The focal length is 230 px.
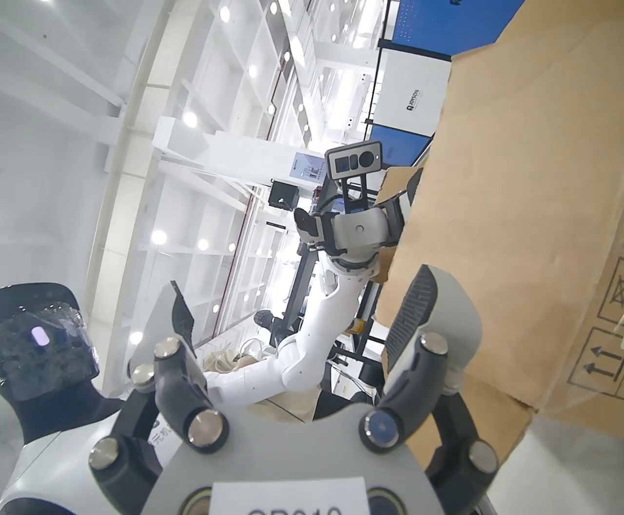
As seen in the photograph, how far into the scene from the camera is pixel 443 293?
7.9 centimetres

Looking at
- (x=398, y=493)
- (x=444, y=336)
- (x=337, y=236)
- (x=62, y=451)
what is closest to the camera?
(x=398, y=493)

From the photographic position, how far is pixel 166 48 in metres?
2.54

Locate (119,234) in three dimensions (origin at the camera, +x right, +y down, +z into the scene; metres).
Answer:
(-2.215, -0.319, 2.760)

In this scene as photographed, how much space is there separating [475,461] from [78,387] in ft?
1.90

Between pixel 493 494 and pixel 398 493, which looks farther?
pixel 493 494

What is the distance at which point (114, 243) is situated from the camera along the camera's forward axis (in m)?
2.77

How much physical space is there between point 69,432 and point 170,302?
18.80 inches

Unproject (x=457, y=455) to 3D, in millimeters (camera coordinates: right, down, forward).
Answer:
(43, 54, 63)

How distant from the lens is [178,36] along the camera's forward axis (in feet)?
8.27

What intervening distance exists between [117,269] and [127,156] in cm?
137.2

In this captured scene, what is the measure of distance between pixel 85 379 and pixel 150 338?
1.648 ft

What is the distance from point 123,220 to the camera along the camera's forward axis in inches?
107.86

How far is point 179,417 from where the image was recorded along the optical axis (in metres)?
0.06

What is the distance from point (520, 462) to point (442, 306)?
0.37 m

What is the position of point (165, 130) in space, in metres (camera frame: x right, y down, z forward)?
(-1.590, -1.486, 2.591)

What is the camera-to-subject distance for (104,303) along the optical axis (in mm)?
2896

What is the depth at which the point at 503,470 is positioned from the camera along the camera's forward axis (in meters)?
0.28

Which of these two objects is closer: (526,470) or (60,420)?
(526,470)

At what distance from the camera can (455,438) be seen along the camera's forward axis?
66mm

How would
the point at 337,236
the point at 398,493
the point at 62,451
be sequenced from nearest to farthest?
the point at 398,493 < the point at 337,236 < the point at 62,451
